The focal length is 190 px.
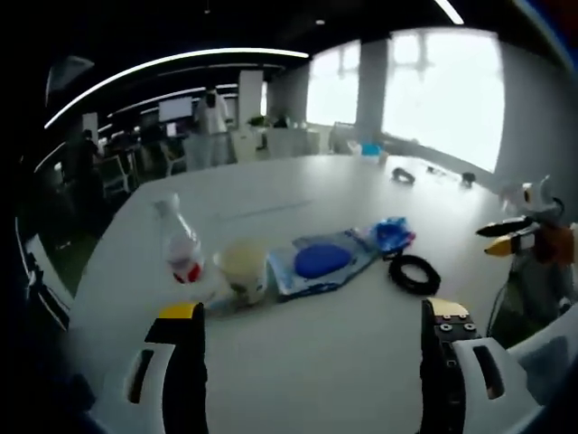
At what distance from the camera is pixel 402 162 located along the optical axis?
51.79 inches

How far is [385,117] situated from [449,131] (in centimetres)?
101.9

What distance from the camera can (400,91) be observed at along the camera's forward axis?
1961mm

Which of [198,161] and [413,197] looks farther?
[198,161]

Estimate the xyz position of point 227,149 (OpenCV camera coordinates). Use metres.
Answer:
(-0.683, -0.618, 1.456)

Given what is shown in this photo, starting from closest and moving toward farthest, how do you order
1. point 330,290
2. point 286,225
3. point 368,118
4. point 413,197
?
point 330,290 < point 286,225 < point 413,197 < point 368,118

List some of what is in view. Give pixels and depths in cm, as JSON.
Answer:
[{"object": "plastic bottle", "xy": [181, 246], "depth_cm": 18.7}, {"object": "pale cup", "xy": [242, 265], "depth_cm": 23.0}]

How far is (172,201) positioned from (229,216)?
31.9 cm

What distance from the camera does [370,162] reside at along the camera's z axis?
1151 mm

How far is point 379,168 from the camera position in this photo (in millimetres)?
1024

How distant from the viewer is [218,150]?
1.402 metres

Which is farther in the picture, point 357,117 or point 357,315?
point 357,117

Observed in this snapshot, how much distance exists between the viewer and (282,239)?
410 mm

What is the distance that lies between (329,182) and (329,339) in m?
0.616

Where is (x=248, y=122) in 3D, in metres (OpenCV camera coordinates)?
(-1.094, -1.865, 3.140)

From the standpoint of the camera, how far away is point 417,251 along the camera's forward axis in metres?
0.387

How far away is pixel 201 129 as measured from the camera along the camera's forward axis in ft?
6.604

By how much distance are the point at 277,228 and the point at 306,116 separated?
4.406m
